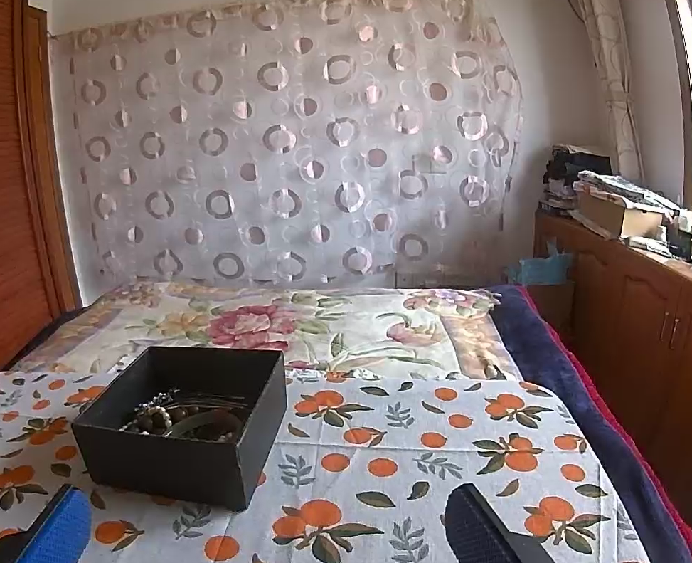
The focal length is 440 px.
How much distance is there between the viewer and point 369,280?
7.402 ft

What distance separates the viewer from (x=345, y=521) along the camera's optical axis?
0.24 meters

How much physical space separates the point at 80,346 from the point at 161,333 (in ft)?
0.82

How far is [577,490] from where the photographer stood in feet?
0.87

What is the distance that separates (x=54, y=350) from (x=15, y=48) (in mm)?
1013

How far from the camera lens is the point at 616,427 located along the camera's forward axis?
76.3 cm

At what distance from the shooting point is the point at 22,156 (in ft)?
3.52

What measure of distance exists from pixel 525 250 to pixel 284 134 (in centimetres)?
133.9

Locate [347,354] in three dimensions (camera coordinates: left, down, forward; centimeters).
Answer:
(-0.4, 17.8, 106.3)

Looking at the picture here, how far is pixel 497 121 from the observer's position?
2008 millimetres

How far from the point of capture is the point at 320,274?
7.351 ft

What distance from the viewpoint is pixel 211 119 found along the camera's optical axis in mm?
1996

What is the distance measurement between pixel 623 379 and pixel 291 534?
1.57m

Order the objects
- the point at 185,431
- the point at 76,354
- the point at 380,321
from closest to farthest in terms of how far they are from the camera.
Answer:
the point at 185,431, the point at 76,354, the point at 380,321

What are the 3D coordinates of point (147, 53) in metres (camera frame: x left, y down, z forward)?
(0.927, -1.224, 1.871)

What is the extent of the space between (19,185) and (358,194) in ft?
4.91

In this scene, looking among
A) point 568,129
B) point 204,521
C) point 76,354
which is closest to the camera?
point 204,521

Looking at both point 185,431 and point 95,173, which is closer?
point 185,431

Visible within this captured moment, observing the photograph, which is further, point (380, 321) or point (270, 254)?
point (270, 254)

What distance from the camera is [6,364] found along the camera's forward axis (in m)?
0.96

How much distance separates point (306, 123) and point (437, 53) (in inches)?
29.42

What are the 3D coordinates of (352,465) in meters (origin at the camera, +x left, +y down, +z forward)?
(-0.007, 0.131, 0.298)
